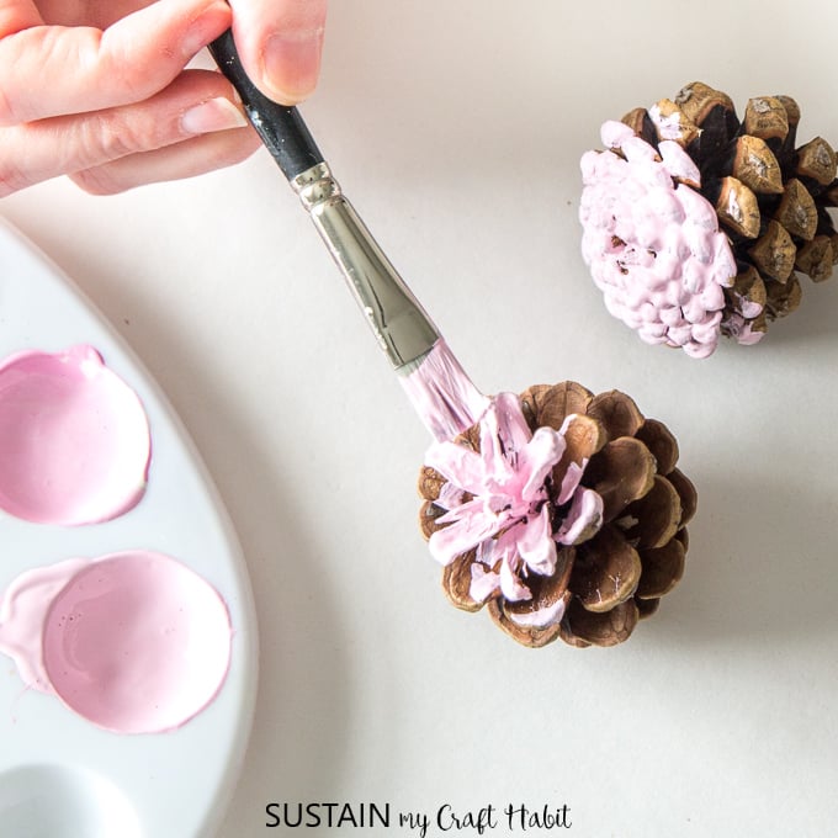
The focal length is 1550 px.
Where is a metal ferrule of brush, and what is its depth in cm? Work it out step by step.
Pixel: (367, 271)
Edge pixels: (306, 170), (419, 357)
Apparent span = sqrt((419 - 306)**2 + (357 - 170)**2) = 218 px
True span ~ 4.3 cm
Depth = focal length * true span / apparent span = 1550 * 4.3 / 218 = 30.6 cm
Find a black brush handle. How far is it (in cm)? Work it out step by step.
Pixel: (269, 115)
Edge pixels: (215, 40), (308, 168)
Apparent span = sqrt((308 - 215)**2 + (168 - 40)**2) = 158 px
True span ~ 3.0 cm
Depth = focal length * true span / apparent span = 1550 * 3.0 / 158 = 29.4 cm
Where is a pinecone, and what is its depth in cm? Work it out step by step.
Pixel: (597, 552)
Edge pixels: (523, 643), (638, 412)
Apparent span = sqrt((638 - 523)**2 + (643 - 412)**2) = 258 px
True span ~ 5.1 cm
Depth = focal length * true span / apparent span = 1550 * 5.1 / 258 = 30.6 cm
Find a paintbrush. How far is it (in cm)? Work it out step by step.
Pixel: (361, 263)
Edge pixels: (221, 37), (465, 429)
Apparent span = sqrt((465 - 221)**2 + (429 - 37)**2) = 462 px
True span ~ 9.1 cm
Depth = focal length * true span / apparent span = 1550 * 9.1 / 462 = 30.5 cm
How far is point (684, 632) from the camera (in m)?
0.342
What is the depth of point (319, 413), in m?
0.346
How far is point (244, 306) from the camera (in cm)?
34.8
